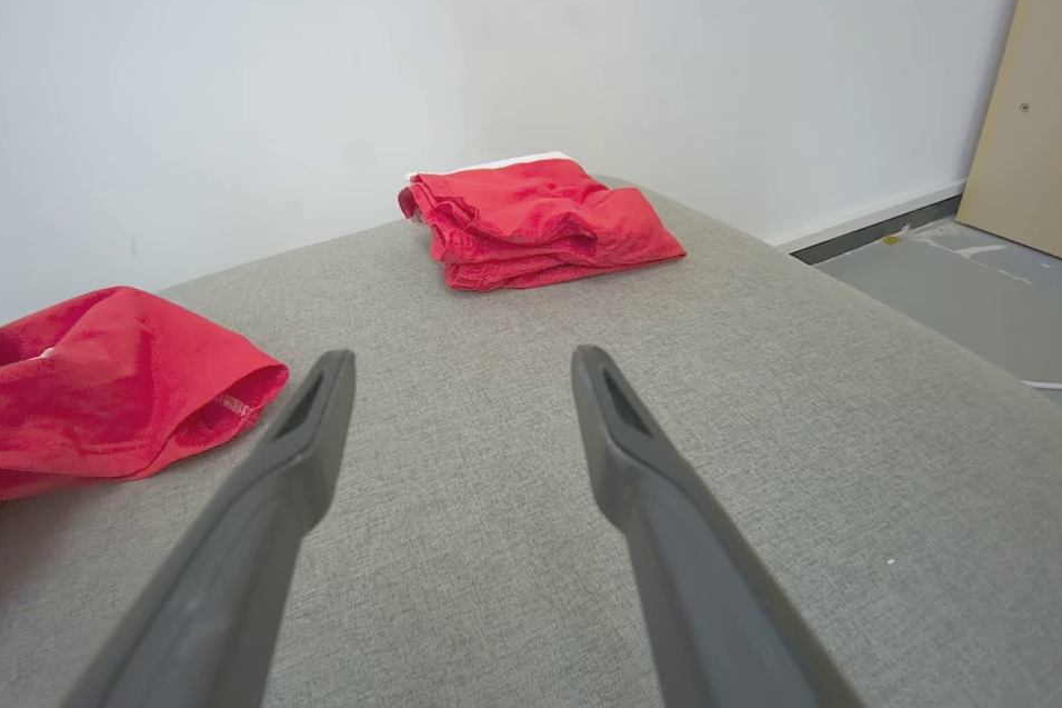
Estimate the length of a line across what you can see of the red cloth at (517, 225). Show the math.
Real span ≈ 14.1 cm
Edge pixels: (433, 236), (653, 208)
Span in the image = sqrt((653 - 433)^2 + (236 - 208)^2) = 222 px
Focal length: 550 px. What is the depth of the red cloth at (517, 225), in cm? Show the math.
Depth = focal length * real span / span in the image = 550 * 14.1 / 222 = 34.9 cm
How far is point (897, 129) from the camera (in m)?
0.85
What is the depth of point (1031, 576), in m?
0.17
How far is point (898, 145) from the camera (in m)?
0.87
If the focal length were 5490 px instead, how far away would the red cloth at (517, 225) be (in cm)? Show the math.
Depth = focal length * real span / span in the image = 5490 * 14.1 / 222 = 348.7 cm
